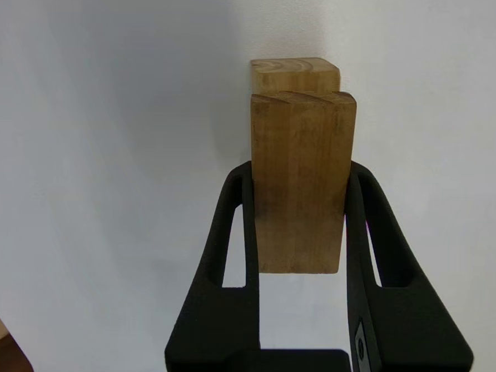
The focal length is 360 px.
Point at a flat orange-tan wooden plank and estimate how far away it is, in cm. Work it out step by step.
Location: (301, 182)
Edges: (254, 182), (346, 183)
Size in the image = √((346 - 254)² + (183 - 182)²) = 92 px
True size ≈ 3.3 cm
Distance = focal length · true size / size in the image = 360 · 3.3 / 92 = 12.9 cm
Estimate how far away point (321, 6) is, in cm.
17.4
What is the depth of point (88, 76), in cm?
17.6
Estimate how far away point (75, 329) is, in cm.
23.9
